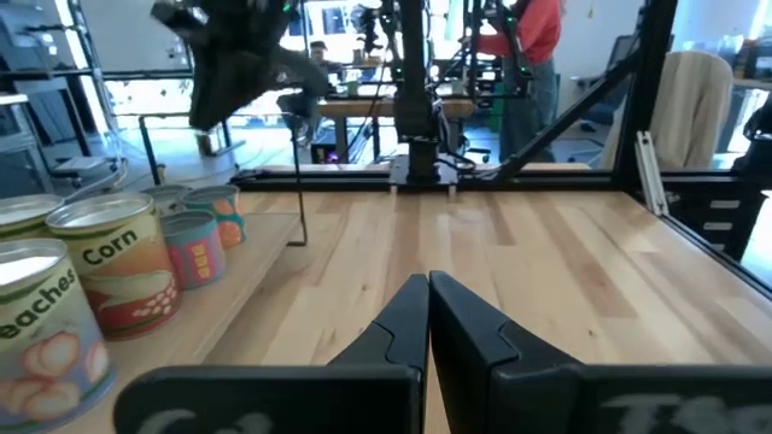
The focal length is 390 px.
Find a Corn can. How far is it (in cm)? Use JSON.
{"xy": [109, 227], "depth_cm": 27.6}
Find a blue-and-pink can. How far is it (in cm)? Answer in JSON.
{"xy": [191, 234], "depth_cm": 35.7}
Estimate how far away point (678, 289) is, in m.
0.420
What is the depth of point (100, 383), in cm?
25.5
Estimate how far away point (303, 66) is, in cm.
34.1
